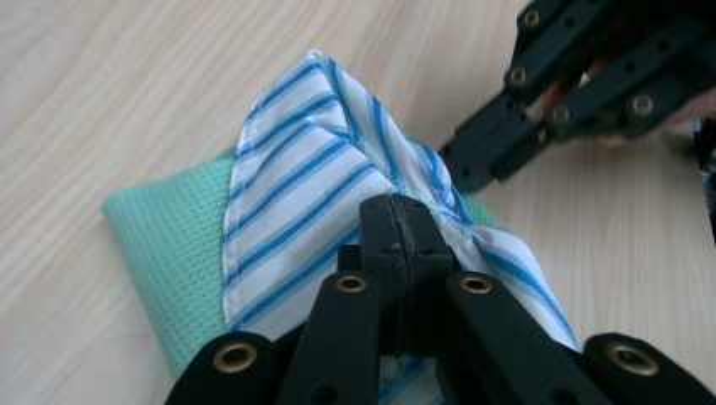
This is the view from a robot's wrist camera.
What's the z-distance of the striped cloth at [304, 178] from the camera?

5 inches.

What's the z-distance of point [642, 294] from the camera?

7 inches.

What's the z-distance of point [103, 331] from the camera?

5 inches.

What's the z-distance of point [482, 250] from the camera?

4 inches.

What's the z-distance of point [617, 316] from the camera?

7 inches.

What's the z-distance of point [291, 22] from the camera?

9 inches.

